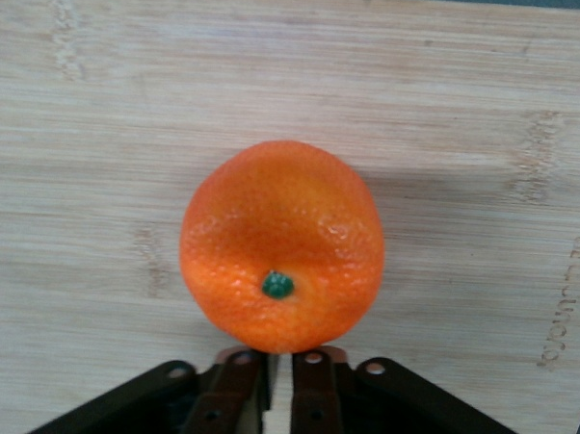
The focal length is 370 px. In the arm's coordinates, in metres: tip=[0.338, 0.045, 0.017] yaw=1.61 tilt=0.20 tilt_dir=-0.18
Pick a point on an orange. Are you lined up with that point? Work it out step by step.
Orange: at (281, 237)
Where the gripper would land: (290, 332)
Gap right in the picture ≈ 0.005 m (measured parallel to the ground, though from here the point appears left of the landing spot)
Gap up in the picture ≈ 0.069 m
Picture right, in the arm's axes = (cos(yaw), sin(yaw)) = (cos(1.61), sin(1.61)) = (-0.039, 0.999)
Picture up, in the arm's axes = (-sin(yaw), cos(yaw)) = (-0.999, -0.039)
Move = gap right · picture right + gap up · picture up = 0.005 · (-0.039, 0.999) + 0.069 · (-0.999, -0.039) = (-0.069, 0.002) m
Target = tip + move = (0.338, 0.045) + (-0.069, 0.002) = (0.269, 0.047) m
Length of the move = √((-0.069)² + 0.002²) = 0.069 m
Lined up (within 0.02 m)? 0.069 ≥ 0.02, so no
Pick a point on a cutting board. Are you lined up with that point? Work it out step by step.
Cutting board: at (472, 112)
Where the gripper would land: (290, 332)
Gap right in the picture ≈ 0.073 m
Gap up in the picture ≈ 0.100 m
Picture right, in the arm's axes = (cos(yaw), sin(yaw)) = (cos(1.61), sin(1.61)) = (-0.039, 0.999)
Picture up, in the arm's axes = (-sin(yaw), cos(yaw)) = (-0.999, -0.039)
Move = gap right · picture right + gap up · picture up = 0.073 · (-0.039, 0.999) + 0.100 · (-0.999, -0.039) = (-0.103, 0.069) m
Target = tip + move = (0.338, 0.045) + (-0.103, 0.069) = (0.235, 0.114) m
Length of the move = √((-0.103)² + 0.069²) = 0.124 m
Lined up (within 0.02 m)? 0.124 ≥ 0.02, so no
